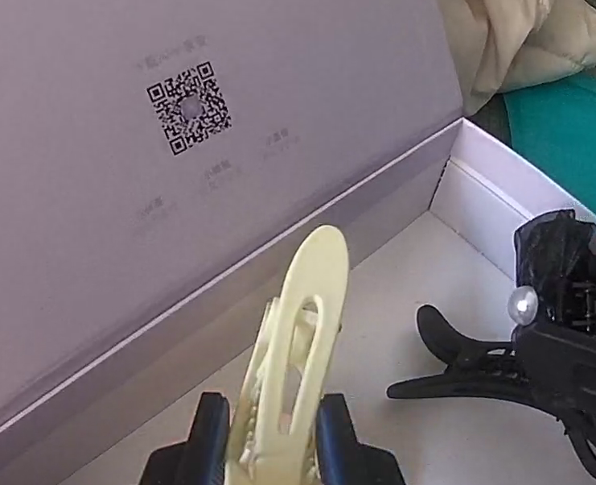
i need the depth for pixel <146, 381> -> 142 millimeters, roughly.
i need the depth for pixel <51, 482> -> 138 millimeters, roughly.
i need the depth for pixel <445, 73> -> 179 millimeters, roughly.
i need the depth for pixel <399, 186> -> 186 millimeters, roughly.
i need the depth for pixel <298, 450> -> 103 millimeters, roughly.
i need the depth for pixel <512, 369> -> 164 millimeters, roughly.
